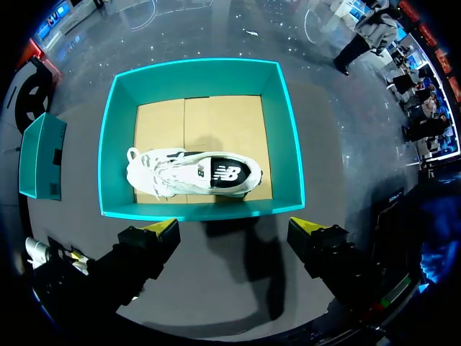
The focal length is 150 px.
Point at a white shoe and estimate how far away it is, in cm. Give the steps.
Position in the image: (195, 174)
Endpoints: (194, 152), (194, 194)
Span in pixels = 194 - 152 = 42 px
Real span: about 7.6 cm
Distance from the camera = focal length * real span / span in pixels = 150 * 7.6 / 42 = 27.1 cm
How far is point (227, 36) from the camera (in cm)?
111.0
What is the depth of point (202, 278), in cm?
32.5
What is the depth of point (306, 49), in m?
1.380
